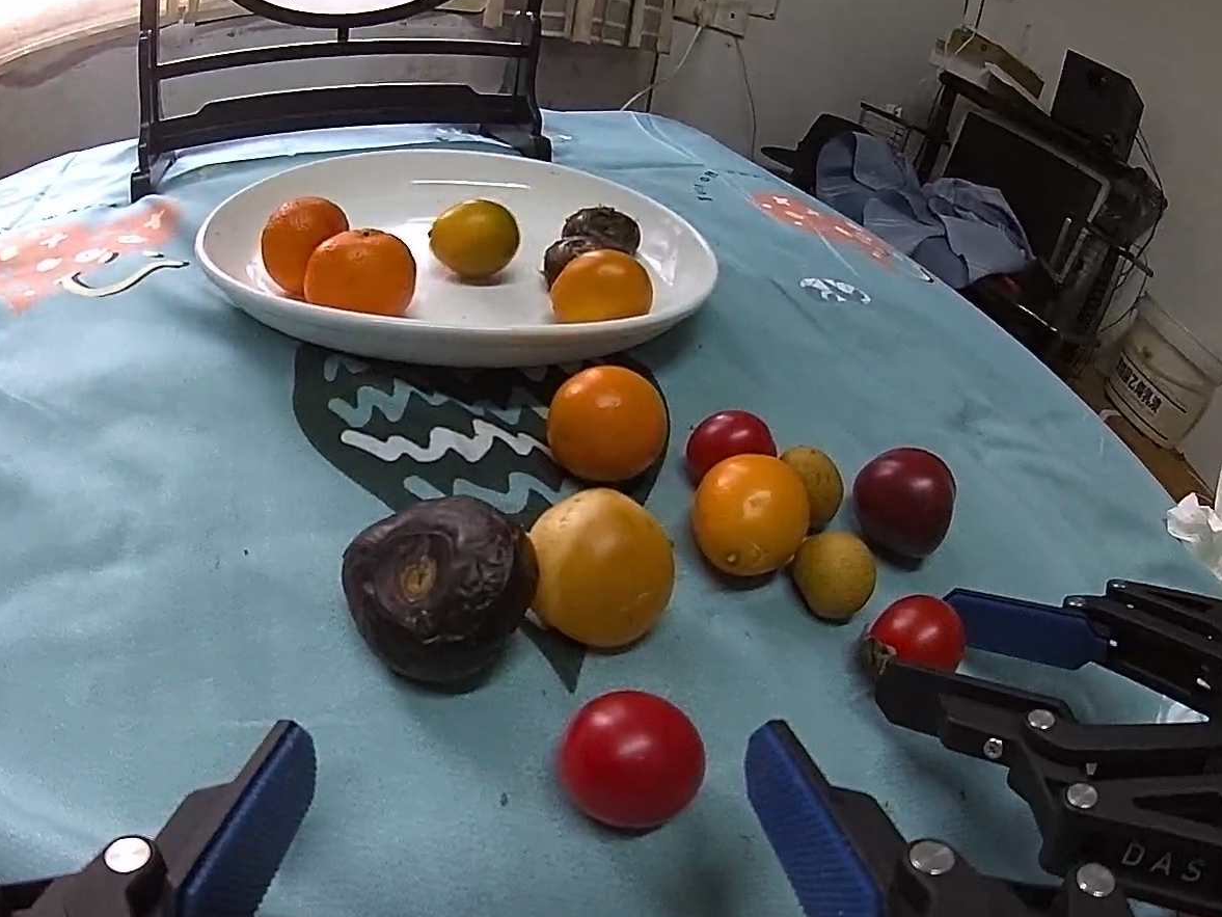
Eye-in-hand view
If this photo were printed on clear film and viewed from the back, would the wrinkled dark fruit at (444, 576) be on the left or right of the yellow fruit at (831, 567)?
right

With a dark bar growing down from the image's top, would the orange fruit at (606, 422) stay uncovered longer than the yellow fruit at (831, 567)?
no

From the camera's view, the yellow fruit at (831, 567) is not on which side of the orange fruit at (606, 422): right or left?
left

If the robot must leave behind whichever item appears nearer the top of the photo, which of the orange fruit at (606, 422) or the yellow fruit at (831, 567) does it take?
the yellow fruit

